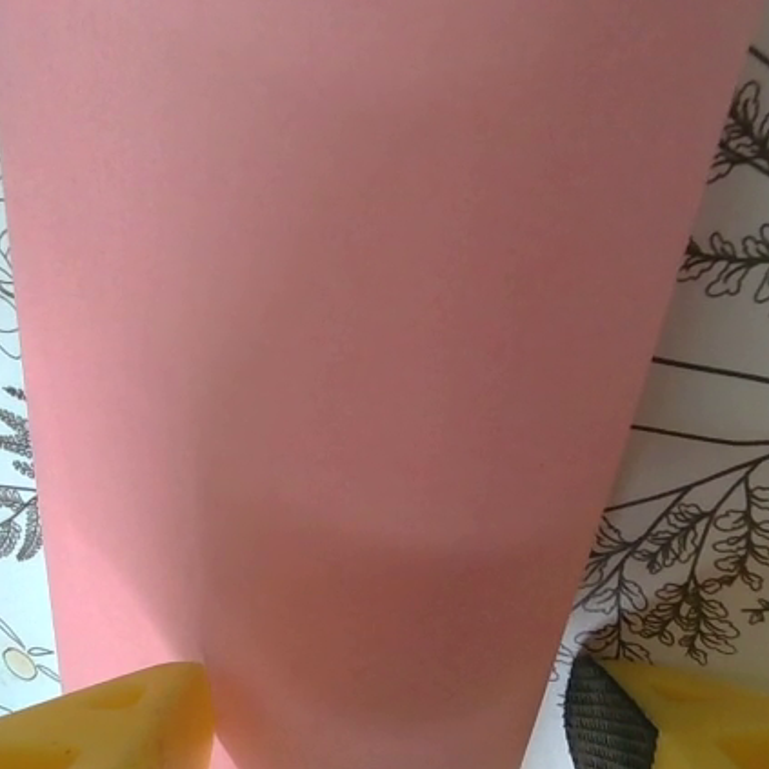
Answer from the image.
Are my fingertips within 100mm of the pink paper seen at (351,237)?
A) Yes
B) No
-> A) Yes
